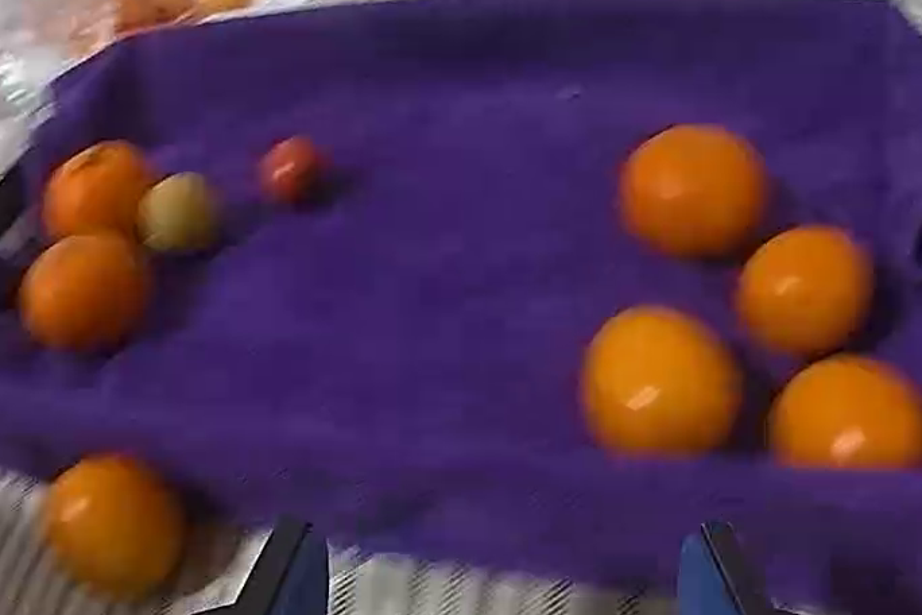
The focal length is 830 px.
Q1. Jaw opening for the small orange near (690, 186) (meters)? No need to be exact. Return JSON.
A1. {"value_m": 0.04}

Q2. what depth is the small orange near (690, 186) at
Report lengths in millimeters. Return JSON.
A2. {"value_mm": 212}

